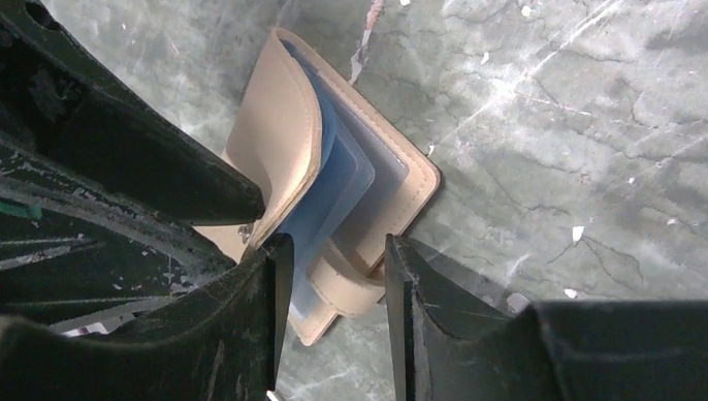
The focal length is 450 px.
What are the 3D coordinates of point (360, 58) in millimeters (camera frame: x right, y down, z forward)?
(2, -46, 145)

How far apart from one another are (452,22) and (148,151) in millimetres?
95

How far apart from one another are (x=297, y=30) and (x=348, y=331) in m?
0.12

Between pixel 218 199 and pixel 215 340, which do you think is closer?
pixel 215 340

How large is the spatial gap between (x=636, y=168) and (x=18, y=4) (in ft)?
0.53

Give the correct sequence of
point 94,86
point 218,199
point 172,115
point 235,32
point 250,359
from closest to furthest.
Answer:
point 250,359 → point 94,86 → point 218,199 → point 235,32 → point 172,115

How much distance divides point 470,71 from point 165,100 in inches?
6.52

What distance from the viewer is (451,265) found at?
0.476 ft

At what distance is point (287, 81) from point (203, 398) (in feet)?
0.37

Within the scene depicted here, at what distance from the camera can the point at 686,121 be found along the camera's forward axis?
0.317 ft

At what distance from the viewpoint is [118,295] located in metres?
0.11

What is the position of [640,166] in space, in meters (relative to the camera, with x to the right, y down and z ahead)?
(0.067, -0.008, 0.104)

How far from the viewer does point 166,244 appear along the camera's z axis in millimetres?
106

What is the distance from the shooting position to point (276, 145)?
0.503 feet

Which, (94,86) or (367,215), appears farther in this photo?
(367,215)

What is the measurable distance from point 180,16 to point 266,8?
5.9 centimetres

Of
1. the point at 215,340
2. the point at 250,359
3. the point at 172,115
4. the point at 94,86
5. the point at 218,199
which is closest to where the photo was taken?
the point at 215,340

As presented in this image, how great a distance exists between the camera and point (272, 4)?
0.16 m

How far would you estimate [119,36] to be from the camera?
239 mm

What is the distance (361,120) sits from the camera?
0.490ft

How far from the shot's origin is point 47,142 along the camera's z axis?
128mm

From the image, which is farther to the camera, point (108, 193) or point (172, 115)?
point (172, 115)

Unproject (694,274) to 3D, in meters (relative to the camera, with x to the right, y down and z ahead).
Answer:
(0.079, 0.017, 0.104)
